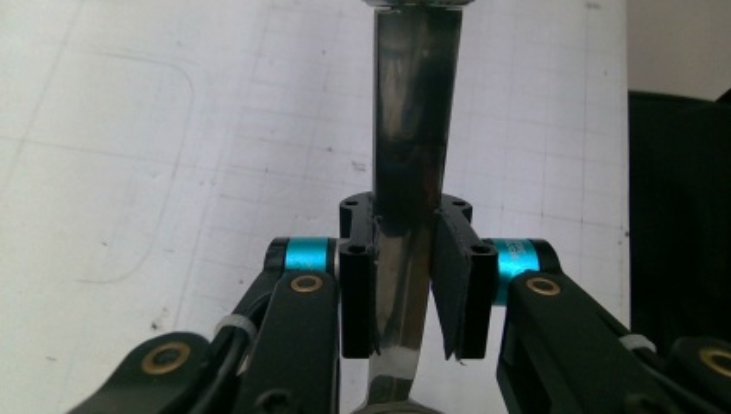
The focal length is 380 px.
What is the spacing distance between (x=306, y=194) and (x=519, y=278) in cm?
17.1

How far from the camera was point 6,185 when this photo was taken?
22.9 cm

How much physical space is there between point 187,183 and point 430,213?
0.189m

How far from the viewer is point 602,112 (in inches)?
9.33

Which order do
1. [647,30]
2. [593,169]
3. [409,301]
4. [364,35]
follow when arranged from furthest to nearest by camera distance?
[647,30]
[364,35]
[593,169]
[409,301]

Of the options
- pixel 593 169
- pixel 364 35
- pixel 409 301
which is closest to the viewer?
pixel 409 301

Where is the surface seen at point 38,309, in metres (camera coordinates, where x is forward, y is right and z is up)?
(0.211, -0.186, -0.058)

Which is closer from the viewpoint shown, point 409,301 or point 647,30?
point 409,301

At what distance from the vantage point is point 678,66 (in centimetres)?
96.7

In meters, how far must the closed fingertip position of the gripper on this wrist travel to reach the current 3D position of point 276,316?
0.060

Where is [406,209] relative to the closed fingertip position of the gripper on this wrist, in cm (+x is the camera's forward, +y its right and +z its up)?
(-3.0, -0.1, 0.7)

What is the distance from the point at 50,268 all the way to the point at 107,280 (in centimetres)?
3.5

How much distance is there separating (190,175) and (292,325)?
200mm

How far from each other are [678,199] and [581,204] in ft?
0.587

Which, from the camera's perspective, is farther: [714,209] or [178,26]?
[714,209]

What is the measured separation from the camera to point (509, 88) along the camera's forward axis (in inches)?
9.51

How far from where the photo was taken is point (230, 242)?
0.219 metres

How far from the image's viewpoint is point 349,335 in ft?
0.252

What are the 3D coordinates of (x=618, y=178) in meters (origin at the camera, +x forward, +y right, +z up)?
(0.227, 0.154, 0.017)

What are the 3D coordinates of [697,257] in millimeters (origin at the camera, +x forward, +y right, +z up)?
(316, 282, -43)

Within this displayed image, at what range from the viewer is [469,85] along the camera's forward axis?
24.2cm

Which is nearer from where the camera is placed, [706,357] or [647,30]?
[706,357]

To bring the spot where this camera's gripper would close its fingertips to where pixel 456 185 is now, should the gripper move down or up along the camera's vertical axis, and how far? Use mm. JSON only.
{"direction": "up", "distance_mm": 21}

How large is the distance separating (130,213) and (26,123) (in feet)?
0.315

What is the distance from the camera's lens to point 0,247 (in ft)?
0.722

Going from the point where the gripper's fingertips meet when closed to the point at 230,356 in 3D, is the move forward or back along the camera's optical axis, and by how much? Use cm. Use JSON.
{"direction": "back", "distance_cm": 5.4}

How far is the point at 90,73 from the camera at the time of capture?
24.6 cm
